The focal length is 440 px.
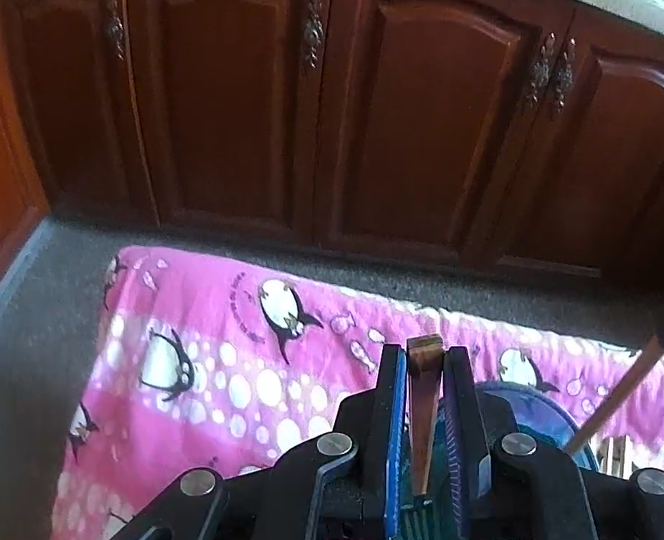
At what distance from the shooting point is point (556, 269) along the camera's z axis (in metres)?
0.99

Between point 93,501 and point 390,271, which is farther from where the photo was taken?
point 390,271

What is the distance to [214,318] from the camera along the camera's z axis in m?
0.33

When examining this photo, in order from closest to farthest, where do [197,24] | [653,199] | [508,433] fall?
[508,433], [197,24], [653,199]

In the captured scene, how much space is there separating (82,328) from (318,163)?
68.7cm

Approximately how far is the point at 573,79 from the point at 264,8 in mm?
556

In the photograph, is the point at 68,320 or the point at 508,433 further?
the point at 68,320

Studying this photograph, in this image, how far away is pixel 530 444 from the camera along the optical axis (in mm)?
72

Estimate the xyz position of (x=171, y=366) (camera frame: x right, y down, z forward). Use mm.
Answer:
(-125, 73, 319)

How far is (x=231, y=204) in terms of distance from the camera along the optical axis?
1000 mm

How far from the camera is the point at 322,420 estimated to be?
31.2cm

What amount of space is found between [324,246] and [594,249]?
0.66 metres

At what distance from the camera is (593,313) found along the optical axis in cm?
104.9

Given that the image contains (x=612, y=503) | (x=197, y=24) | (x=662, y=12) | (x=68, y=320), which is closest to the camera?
(x=612, y=503)

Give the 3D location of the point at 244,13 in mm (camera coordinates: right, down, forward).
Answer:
(-170, -433, 662)

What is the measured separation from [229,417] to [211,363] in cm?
4.2

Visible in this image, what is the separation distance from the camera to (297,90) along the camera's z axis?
0.76 m

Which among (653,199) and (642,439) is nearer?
(642,439)

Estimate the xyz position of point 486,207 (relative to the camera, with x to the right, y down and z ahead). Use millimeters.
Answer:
(326, -133, 892)

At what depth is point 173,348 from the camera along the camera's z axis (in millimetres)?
326

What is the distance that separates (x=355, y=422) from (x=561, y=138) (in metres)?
0.82

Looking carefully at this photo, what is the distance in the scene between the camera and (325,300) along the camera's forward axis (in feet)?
1.11

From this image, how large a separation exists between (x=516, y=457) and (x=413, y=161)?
82.3 cm
